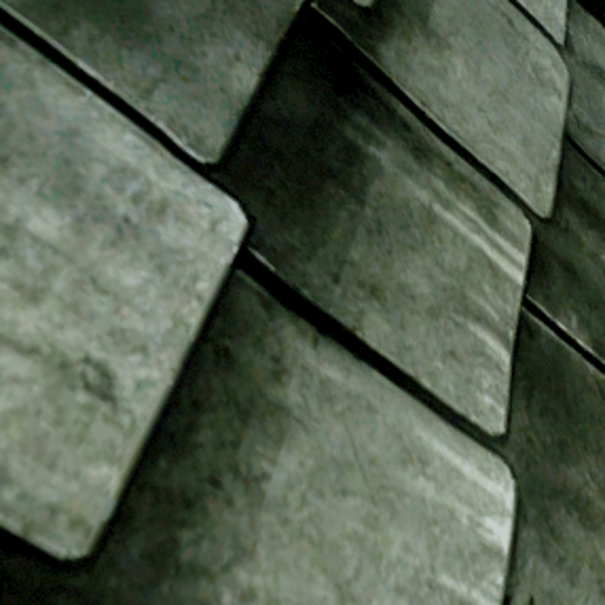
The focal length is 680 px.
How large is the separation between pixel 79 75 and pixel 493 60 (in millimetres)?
1295

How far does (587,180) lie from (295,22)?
3.43ft

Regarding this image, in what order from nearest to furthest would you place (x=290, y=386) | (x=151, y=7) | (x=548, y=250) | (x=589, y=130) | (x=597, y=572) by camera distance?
(x=290, y=386)
(x=151, y=7)
(x=597, y=572)
(x=548, y=250)
(x=589, y=130)

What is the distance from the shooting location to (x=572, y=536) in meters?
1.49

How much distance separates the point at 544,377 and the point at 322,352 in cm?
66

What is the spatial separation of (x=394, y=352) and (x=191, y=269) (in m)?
0.46

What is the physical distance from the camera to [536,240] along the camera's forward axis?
5.91 feet

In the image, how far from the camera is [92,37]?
1.14 meters

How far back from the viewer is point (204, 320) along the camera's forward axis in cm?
108

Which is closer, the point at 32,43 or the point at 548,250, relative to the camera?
the point at 32,43

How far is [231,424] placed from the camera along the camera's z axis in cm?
106

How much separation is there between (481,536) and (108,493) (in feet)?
2.43

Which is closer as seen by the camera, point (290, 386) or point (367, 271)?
point (290, 386)

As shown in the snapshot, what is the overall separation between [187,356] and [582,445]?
3.35 feet

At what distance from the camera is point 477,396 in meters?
1.44

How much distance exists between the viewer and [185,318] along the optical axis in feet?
3.46

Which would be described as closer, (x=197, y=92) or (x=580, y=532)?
(x=197, y=92)

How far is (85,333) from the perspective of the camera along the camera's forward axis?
3.08ft

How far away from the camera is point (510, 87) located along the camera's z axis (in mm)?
1992

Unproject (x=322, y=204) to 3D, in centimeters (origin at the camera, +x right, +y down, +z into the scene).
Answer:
(3, -19, 136)

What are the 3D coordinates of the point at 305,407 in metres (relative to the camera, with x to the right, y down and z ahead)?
(0.00, 0.18, 1.16)

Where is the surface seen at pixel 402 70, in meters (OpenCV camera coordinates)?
(0.23, -0.55, 1.70)

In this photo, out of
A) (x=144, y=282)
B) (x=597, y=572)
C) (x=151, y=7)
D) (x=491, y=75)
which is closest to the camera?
(x=144, y=282)
